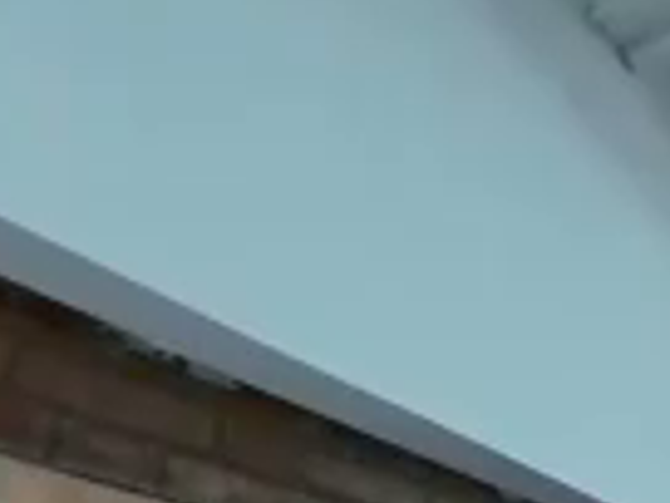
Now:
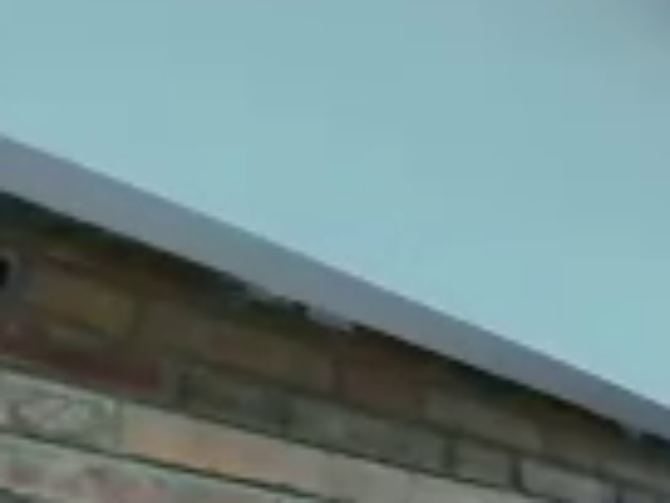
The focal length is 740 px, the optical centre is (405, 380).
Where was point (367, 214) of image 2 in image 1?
[256, 270]
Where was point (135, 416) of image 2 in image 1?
[0, 469]
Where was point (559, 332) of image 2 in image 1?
[443, 399]
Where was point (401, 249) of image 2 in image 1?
[289, 307]
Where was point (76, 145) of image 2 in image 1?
out of view
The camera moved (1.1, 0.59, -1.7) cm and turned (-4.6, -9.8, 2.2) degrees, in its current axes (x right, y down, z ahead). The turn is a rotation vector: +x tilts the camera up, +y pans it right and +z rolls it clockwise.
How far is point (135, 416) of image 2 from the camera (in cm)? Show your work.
Match in image 1: (0, 469)
Lens distortion: too large to triangulate
Estimated depth ≈ 70.9 cm
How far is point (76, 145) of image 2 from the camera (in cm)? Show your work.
Match in image 1: out of view, so can't triangulate
Estimated depth ≈ 58.2 cm
